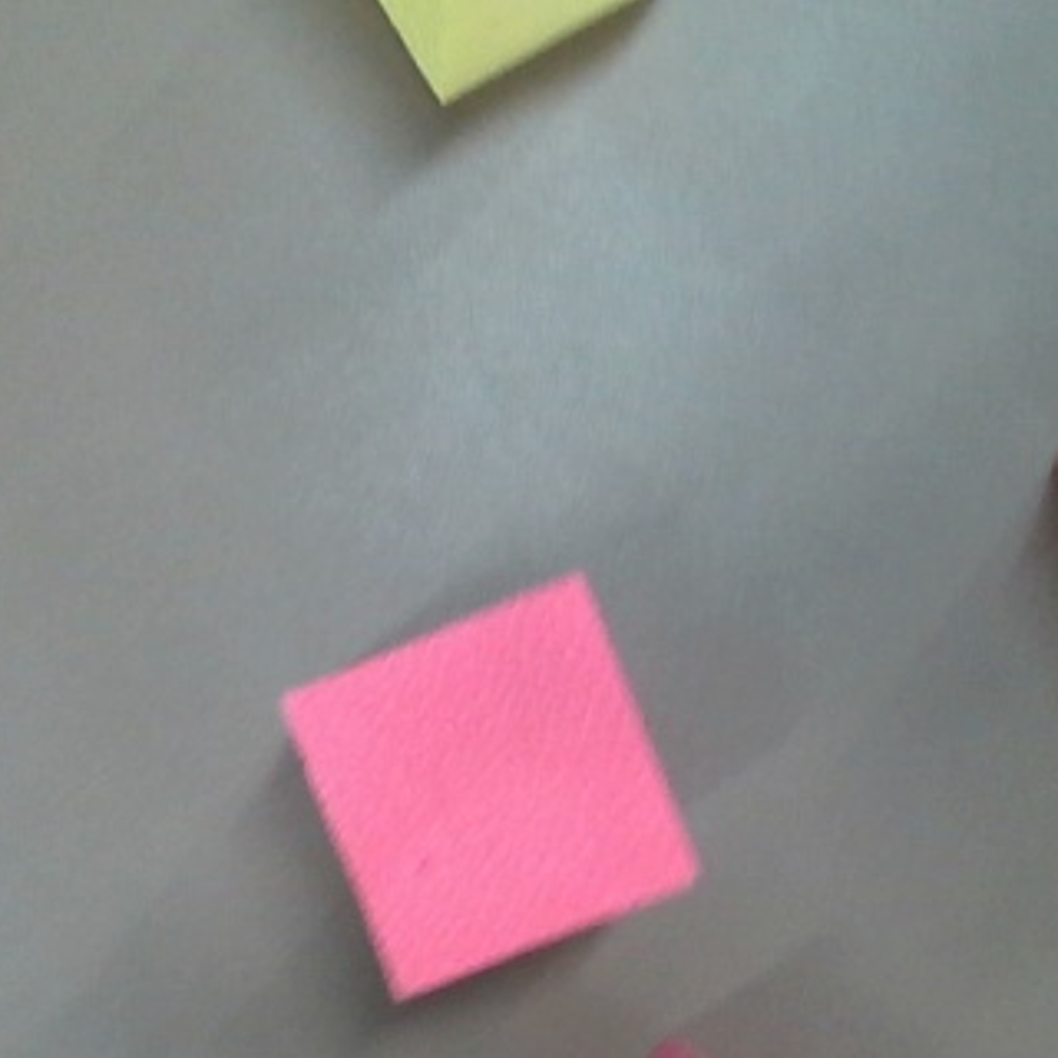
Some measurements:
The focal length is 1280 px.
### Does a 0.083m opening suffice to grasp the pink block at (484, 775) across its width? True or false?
True.

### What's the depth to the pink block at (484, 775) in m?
Roughly 0.236m.

